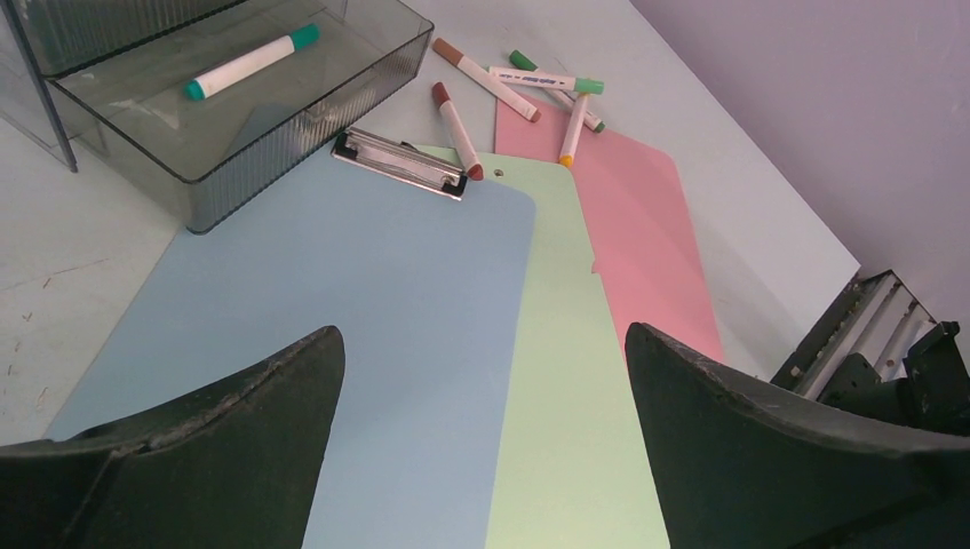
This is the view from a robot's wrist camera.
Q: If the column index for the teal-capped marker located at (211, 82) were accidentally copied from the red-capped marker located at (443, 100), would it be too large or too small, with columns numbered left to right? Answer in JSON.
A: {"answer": "too large"}
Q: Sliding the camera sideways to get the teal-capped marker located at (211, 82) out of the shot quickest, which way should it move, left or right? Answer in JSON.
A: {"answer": "right"}
